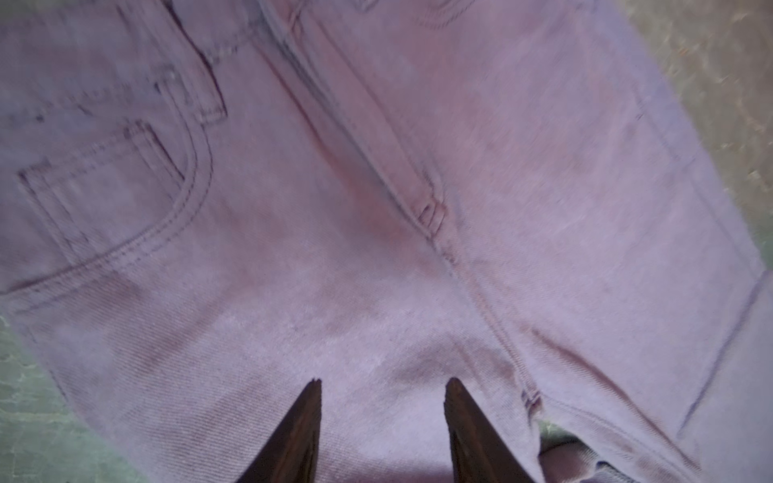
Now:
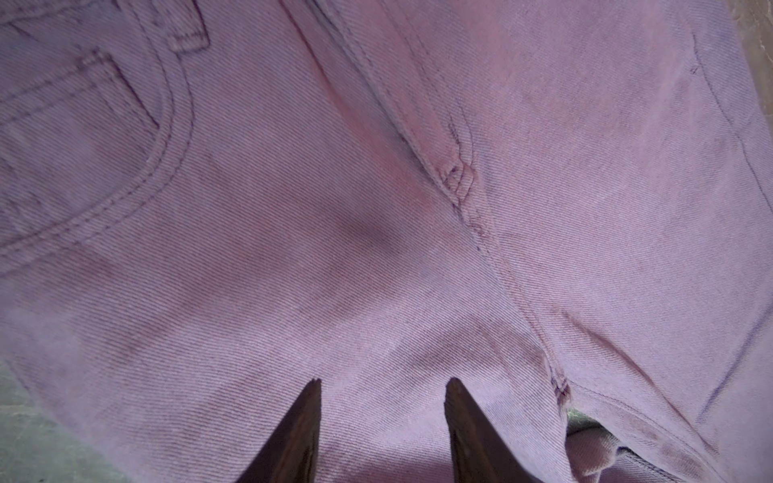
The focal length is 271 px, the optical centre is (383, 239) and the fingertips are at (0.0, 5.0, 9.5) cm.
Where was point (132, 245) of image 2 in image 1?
[158, 273]
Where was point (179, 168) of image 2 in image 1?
[199, 211]
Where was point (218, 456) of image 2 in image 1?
[220, 457]
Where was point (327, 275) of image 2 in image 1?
[318, 298]
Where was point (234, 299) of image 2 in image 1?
[239, 318]
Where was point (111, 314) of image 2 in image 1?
[139, 330]
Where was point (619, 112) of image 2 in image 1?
[573, 154]
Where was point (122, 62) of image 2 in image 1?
[159, 130]
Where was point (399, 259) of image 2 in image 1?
[381, 283]
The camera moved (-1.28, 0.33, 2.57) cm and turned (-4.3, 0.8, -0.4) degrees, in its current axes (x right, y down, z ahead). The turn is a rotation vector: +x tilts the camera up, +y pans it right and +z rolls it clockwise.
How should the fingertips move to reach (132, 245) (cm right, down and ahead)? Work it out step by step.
Same point in image 1: (158, 273)
Lens distortion: small
Without the rotation = (158, 273) rotated by (4.3, -0.8, 0.4) degrees = (153, 251)
Disparity in x = 153 − 132 = 21 px
Pixels from centre = 153 − 383 = -230 px
Depth = (focal length × move right − pixels from centre × move ahead) ÷ disparity = (271 × (-1.28) − (-230) × 2.57) ÷ 21 = (-346.88 − (-591.1)) ÷ 21 = 244.22 ÷ 21 = 11.6 cm
Right of the camera = (x − centre x) × depth ÷ focal length = (132 − 383) × 11.6 ÷ 271 = -10.7 cm
Down from the camera = (y − centre y) × depth ÷ focal length = (245 − 239) × 11.6 ÷ 271 = 0.3 cm
From the fingertips = (right, down, depth) − fingertips = (-10.7, 0.3, 11.6) − (0.0, 5.0, 9.5) = (-10.7, -4.7, 2.1) cm
Would the fingertips close on that exact spot? no
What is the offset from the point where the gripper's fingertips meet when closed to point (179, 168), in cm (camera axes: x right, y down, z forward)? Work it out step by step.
Same point in image 1: (199, 211)
Lens distortion: small, but non-square pixels can throw off triangulation
Depth by eye ≈ 11.8 cm
Right of the camera ≈ -8.9 cm
Down from the camera ≈ -2.9 cm
From the fingertips = (right, down, depth) − fingertips = (-8.9, -2.9, 11.8) − (0.0, 5.0, 9.5) = (-8.9, -7.9, 2.3) cm
Would the fingertips close on that exact spot? no
